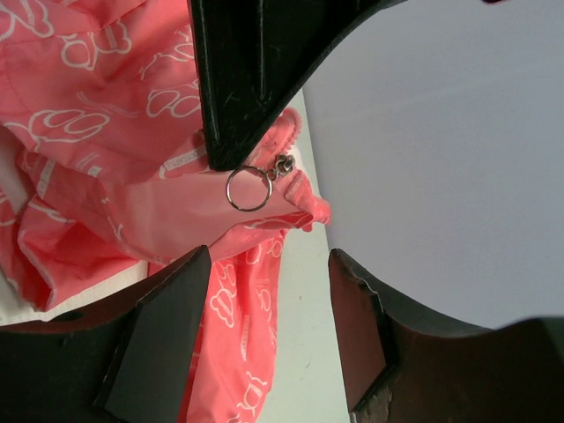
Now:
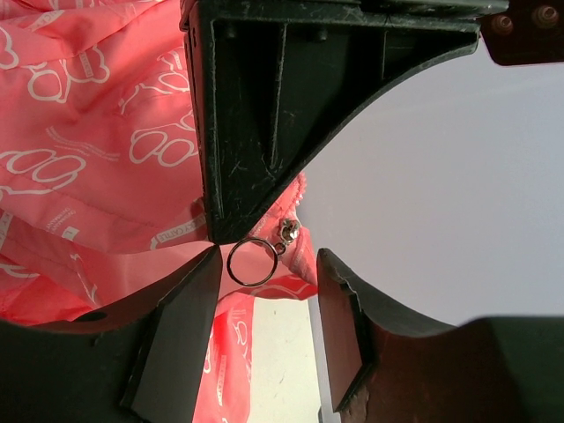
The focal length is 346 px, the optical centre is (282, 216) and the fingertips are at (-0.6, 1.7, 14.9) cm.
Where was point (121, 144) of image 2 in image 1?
[140, 104]
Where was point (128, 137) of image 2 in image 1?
[146, 96]
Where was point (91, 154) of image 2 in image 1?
[114, 113]
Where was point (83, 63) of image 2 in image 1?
[108, 36]
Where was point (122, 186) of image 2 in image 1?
[140, 136]
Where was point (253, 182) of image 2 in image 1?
[245, 112]
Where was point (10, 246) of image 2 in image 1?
[51, 194]
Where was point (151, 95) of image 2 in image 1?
[167, 62]
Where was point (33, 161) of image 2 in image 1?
[66, 118]
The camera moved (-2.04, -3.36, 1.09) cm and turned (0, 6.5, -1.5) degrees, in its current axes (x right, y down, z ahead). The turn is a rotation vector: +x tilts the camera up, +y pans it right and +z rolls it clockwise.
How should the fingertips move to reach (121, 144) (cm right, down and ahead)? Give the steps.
Same point in image 1: (140, 104)
Lens distortion: small
Corrected for the turn = (140, 104) rotated by (0, -6.5, 1.5) degrees = (95, 93)
Parallax in y = 93 − 144 = -51 px
Pixels from centre = 93 − 216 = -123 px
Depth = (focal length × move down − pixels from centre × move ahead) ÷ parallax = (346 × (-3.36) − (-123) × 1.09) ÷ (-51) = (-1162.56 − (-134.07)) ÷ (-51) = -1028.49 ÷ (-51) = 20.2 cm
Right of the camera = (x − centre x) × depth ÷ focal length = (121 − 282) × 20.2 ÷ 346 = -9.4 cm
Down from the camera = (y − centre y) × depth ÷ focal length = (144 − 216) × 20.2 ÷ 346 = -4.2 cm
Offset = (right, down, depth) − fingertips = (-9.4, -4.2, 20.2) − (-0.6, 1.7, 14.9) = (-8.8, -5.9, 5.3) cm
Between the fingers? no
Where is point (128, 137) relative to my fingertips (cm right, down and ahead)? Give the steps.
Same point in image 1: (146, 96)
Lens distortion: small
Corrected for the turn = (146, 96) rotated by (0, -6.5, 1.5) degrees = (102, 85)
Parallax in y = 85 − 137 = -52 px
Pixels from centre = 85 − 216 = -131 px
Depth = (focal length × move down − pixels from centre × move ahead) ÷ parallax = (346 × (-3.36) − (-131) × 1.09) ÷ (-52) = (-1162.56 − (-142.79)) ÷ (-52) = -1019.77 ÷ (-52) = 19.6 cm
Right of the camera = (x − centre x) × depth ÷ focal length = (128 − 282) × 19.6 ÷ 346 = -8.7 cm
Down from the camera = (y − centre y) × depth ÷ focal length = (137 − 216) × 19.6 ÷ 346 = -4.5 cm
Offset = (right, down, depth) − fingertips = (-8.7, -4.5, 19.6) − (-0.6, 1.7, 14.9) = (-8.1, -6.2, 4.7) cm
Between the fingers? no
